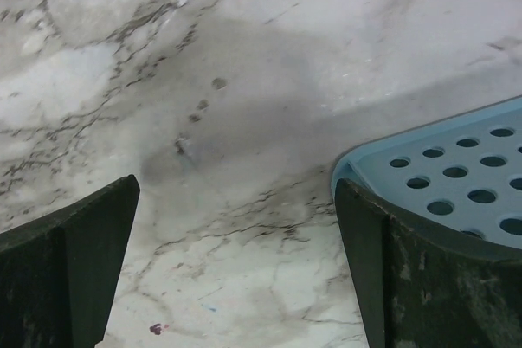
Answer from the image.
### Whether the blue basket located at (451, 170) is to the gripper's right. Yes or no?
Yes

